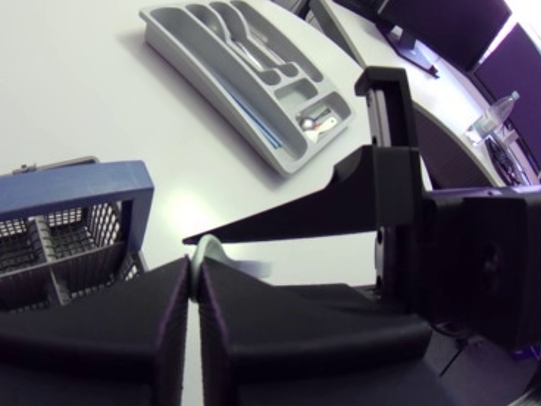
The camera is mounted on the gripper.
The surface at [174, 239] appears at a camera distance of 35.9 cm.
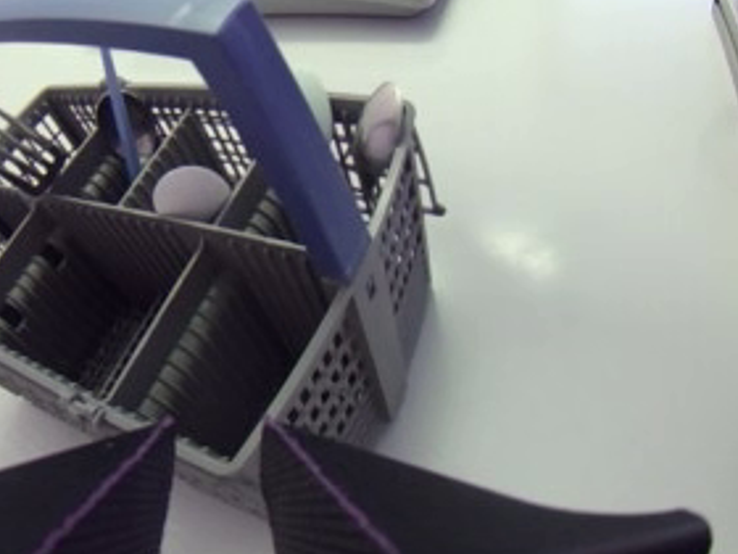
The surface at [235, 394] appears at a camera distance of 23.2 cm.
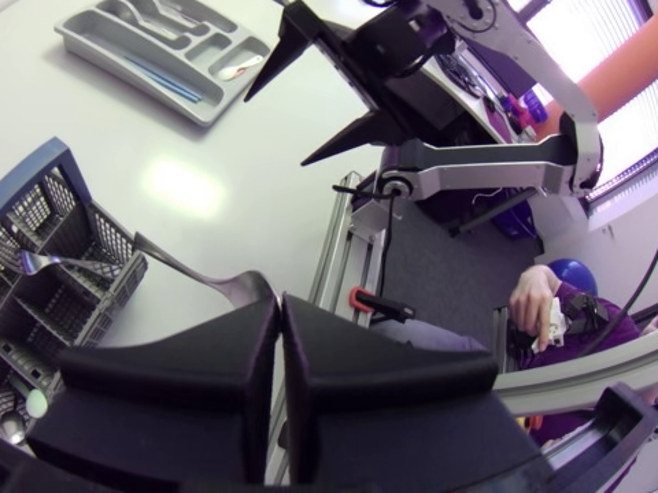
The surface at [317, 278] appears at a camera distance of 44.3 cm.
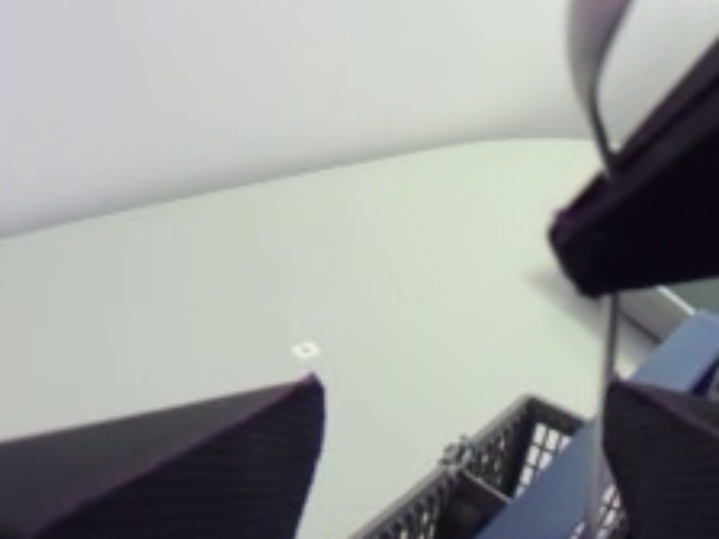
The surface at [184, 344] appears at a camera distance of 53.8 cm.
